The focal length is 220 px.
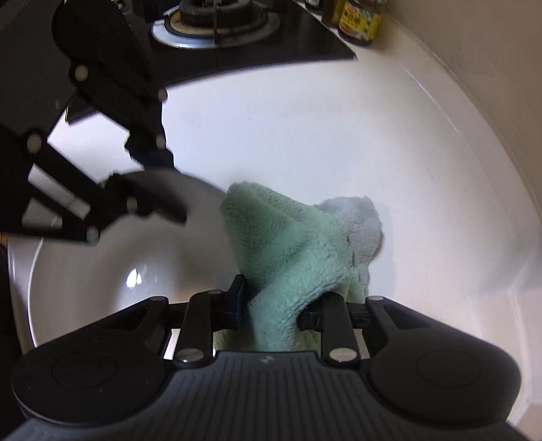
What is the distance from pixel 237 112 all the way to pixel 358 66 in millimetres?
201

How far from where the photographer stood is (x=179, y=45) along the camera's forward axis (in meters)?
0.196

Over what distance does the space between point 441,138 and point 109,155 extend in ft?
1.203

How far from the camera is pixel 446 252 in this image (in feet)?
0.483

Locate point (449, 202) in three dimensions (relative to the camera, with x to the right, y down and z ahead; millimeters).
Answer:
(180, -17, 170)

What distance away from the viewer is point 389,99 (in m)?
0.217

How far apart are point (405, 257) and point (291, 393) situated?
0.439 feet

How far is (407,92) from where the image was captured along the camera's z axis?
235 millimetres

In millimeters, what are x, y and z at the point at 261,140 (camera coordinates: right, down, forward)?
(-7, -59, 157)

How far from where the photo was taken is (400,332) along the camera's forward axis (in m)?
0.061

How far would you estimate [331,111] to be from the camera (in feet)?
0.604

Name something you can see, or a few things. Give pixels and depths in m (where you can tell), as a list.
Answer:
- counter (309,131): 0.168 m
- stove (211,16)
- bunched green cloth (284,243)

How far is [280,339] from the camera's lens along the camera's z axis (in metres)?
0.091

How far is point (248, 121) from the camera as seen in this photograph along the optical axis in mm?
163

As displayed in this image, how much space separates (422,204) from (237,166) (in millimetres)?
156

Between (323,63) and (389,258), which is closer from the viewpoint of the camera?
(389,258)

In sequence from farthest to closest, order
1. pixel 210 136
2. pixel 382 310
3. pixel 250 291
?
pixel 210 136 > pixel 250 291 > pixel 382 310

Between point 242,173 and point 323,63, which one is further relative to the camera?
point 323,63
